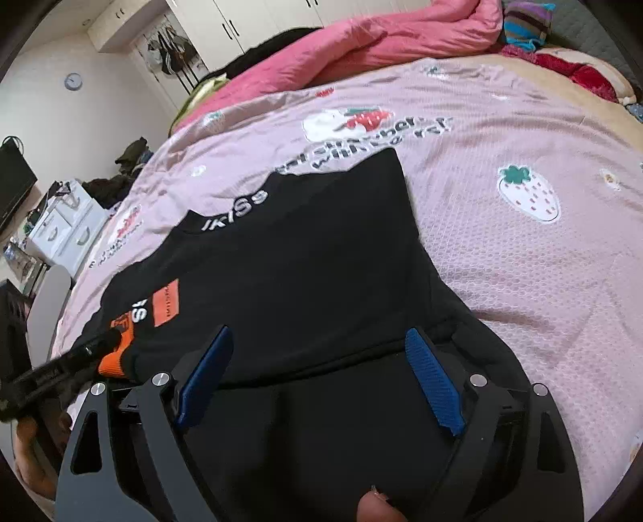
1. the depth at the pink bedspread near (502,249)?
About 5.4 inches
2. Which is farther from the spot the photo was taken from, point (189,234) or point (442,270)?
Point (189,234)
3. Who's closer to the camera, point (273,139) or point (272,419)?
Point (272,419)
